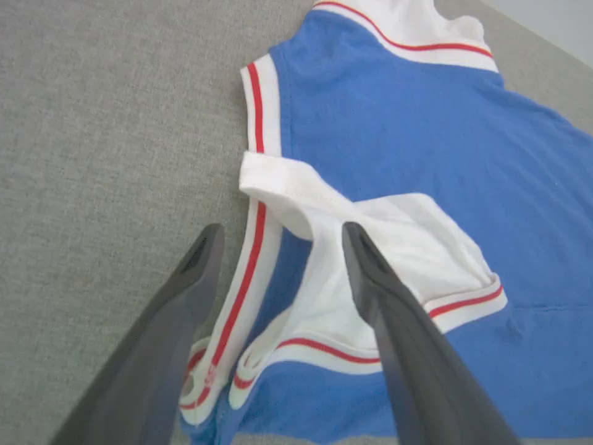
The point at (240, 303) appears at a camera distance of 14.3 cm.
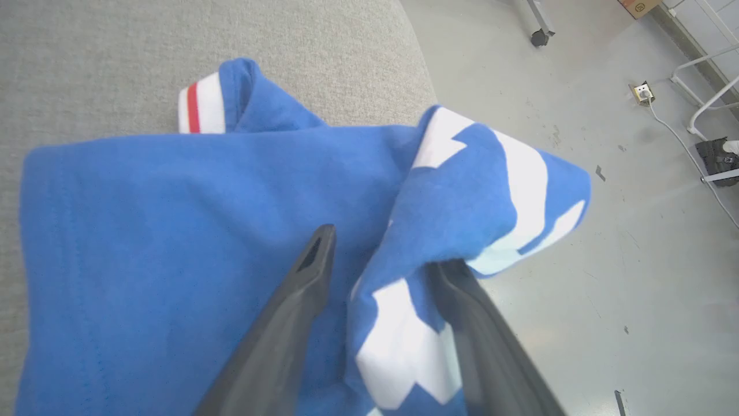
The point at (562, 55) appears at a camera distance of 97.5 cm.
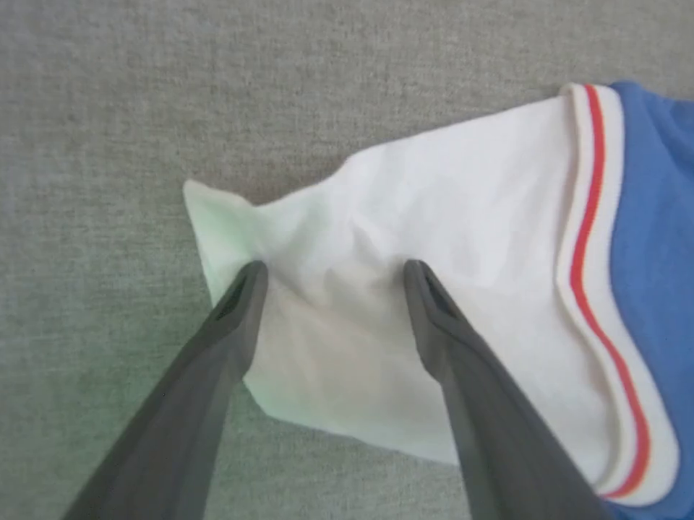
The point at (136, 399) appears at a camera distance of 8.3 cm.
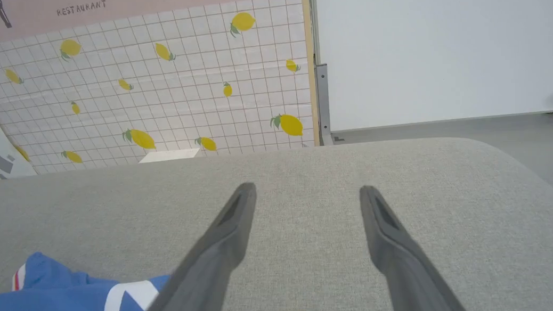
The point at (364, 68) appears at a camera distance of 93.7 cm.
